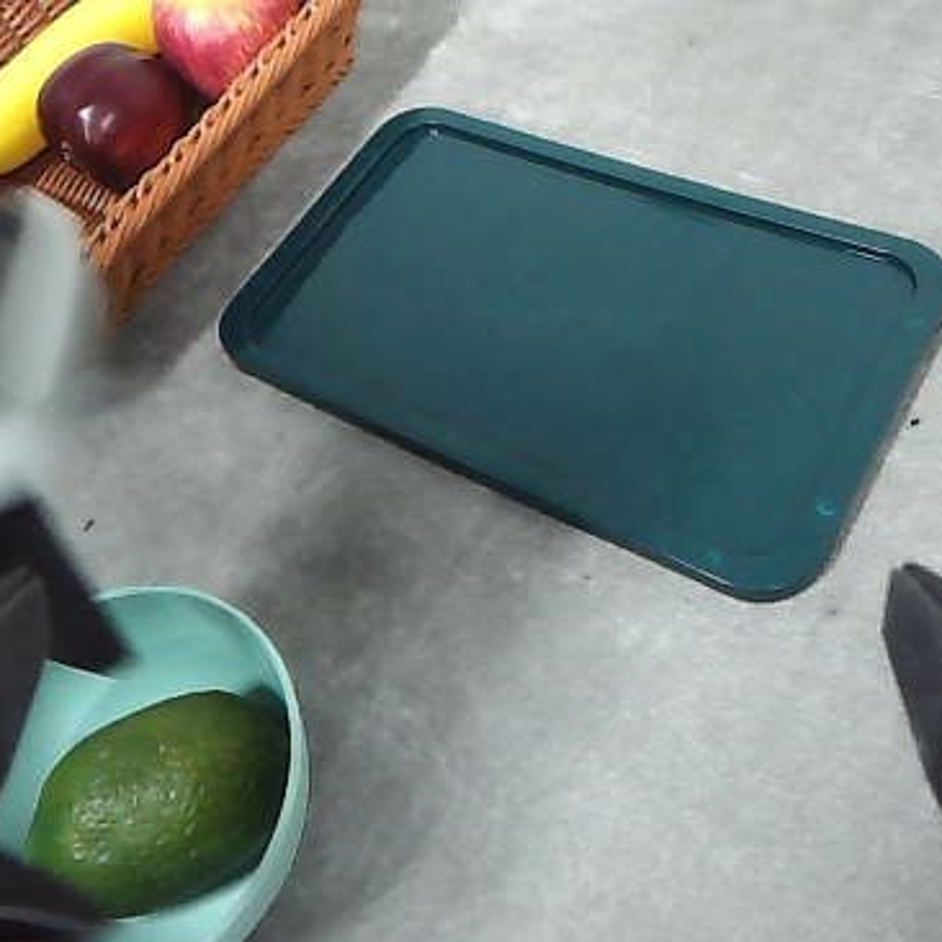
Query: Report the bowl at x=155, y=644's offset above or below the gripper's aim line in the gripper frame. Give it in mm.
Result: Move the gripper 162 mm down.
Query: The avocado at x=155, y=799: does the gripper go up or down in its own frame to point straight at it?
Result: Go down.
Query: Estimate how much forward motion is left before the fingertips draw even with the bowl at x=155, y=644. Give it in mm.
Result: Roughly 212 mm.
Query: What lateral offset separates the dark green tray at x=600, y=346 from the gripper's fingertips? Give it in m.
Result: It's 0.053 m to the right.
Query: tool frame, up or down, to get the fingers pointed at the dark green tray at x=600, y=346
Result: It's down.
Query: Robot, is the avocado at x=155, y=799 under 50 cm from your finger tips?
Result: Yep
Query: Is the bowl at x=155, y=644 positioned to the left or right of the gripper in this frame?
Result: Confirmed: left.
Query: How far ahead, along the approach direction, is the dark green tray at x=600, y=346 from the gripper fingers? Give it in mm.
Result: 319 mm from the fingertips.
